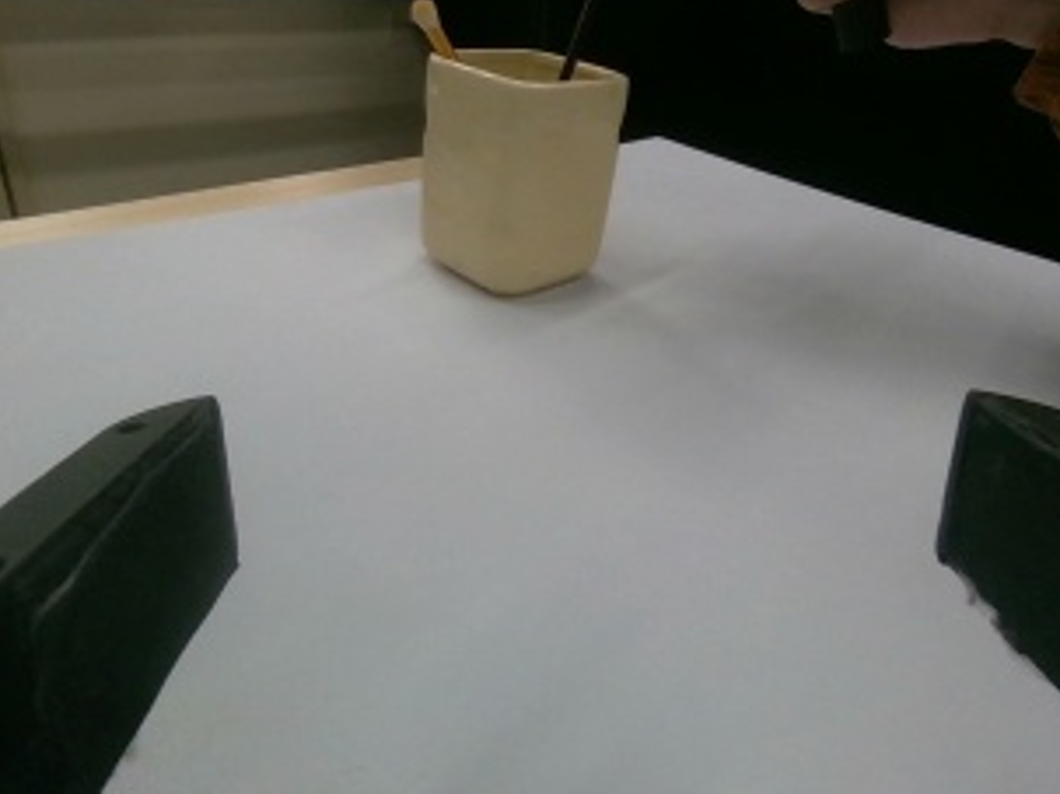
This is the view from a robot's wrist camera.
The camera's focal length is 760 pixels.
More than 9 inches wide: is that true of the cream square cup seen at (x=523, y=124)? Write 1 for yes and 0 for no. 0
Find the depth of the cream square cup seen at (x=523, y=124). ~0.348 meters
